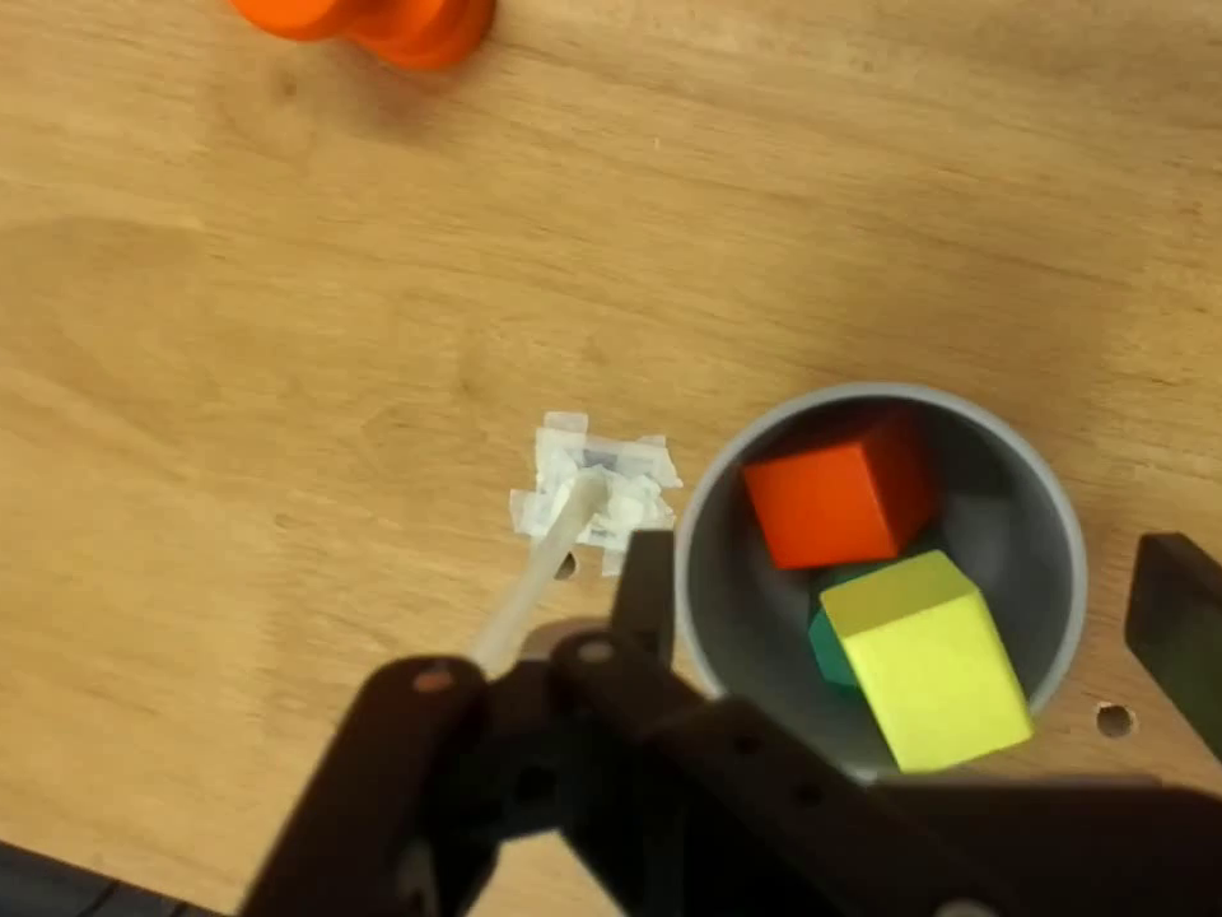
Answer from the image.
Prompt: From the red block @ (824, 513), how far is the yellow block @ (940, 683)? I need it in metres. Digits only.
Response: 0.045

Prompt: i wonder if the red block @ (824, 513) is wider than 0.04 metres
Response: no

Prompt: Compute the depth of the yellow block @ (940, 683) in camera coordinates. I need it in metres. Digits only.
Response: 0.191

